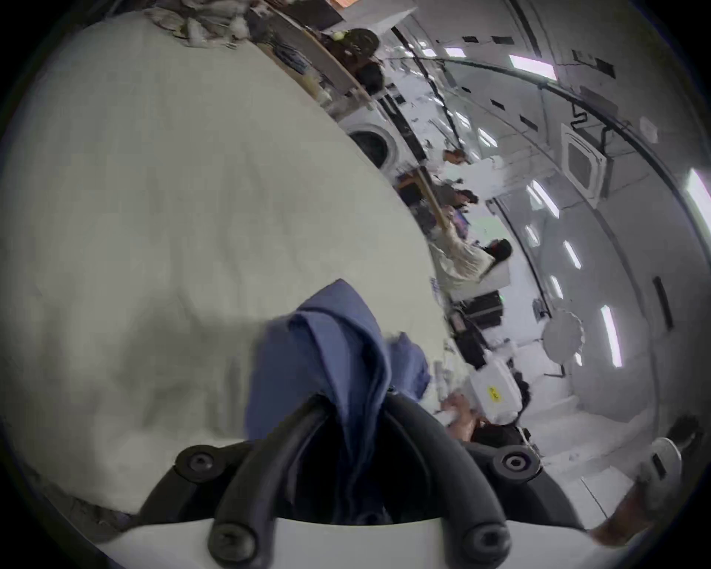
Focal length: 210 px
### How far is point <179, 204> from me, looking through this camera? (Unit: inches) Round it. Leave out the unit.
7

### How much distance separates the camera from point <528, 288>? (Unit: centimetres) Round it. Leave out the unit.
516

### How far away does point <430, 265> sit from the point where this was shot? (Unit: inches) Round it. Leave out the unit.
49

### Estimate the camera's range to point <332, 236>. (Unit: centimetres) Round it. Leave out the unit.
41

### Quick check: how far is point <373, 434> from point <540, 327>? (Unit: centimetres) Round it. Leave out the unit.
724

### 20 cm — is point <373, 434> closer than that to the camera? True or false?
True.

